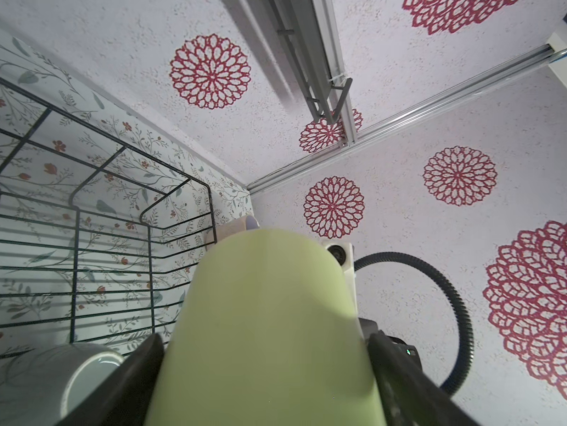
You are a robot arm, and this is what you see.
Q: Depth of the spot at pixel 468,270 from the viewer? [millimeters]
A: 657
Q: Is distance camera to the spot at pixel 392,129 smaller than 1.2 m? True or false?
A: true
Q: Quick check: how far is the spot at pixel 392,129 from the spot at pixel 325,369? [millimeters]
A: 839
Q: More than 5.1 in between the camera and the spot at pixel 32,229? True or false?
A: true
